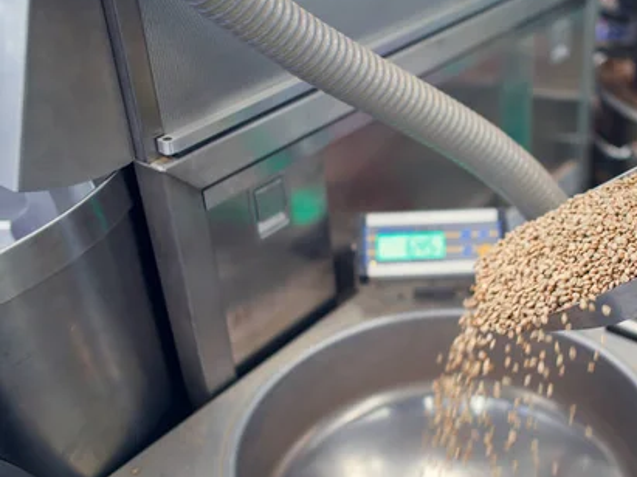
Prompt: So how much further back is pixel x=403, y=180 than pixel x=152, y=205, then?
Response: 1.3 ft

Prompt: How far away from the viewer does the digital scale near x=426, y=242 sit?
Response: 5.8 ft

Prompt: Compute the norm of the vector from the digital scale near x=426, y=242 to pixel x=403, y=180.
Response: 0.5 ft

